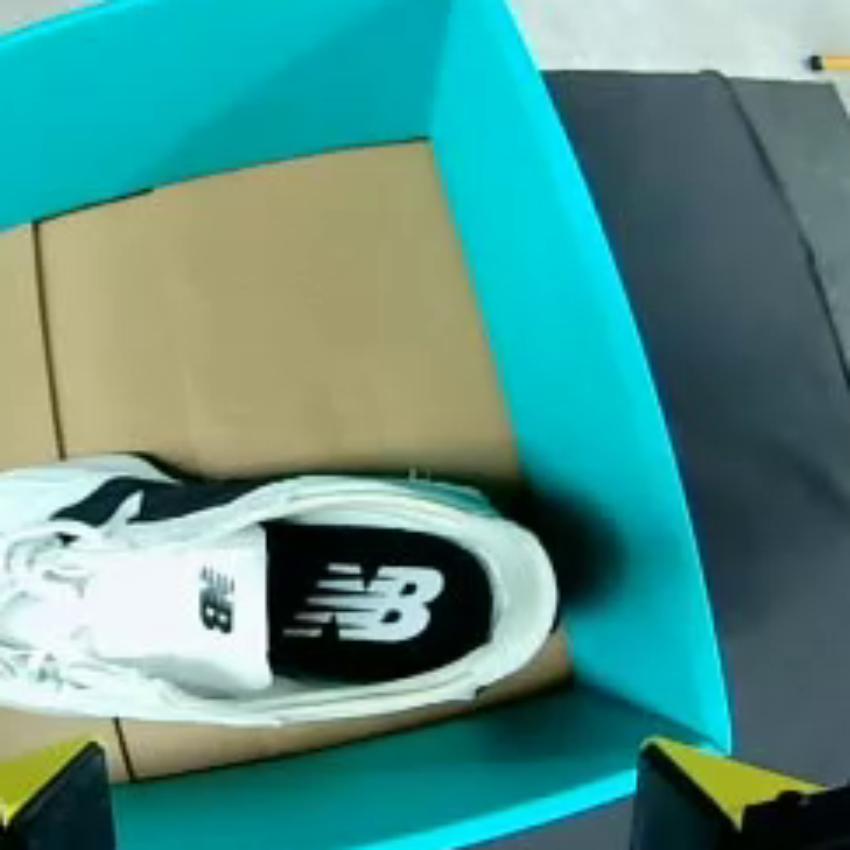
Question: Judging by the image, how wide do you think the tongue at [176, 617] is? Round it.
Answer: Roughly 4 cm.

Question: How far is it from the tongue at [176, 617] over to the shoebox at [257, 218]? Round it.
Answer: Roughly 21 cm.

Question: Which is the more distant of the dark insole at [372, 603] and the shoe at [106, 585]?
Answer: The dark insole.

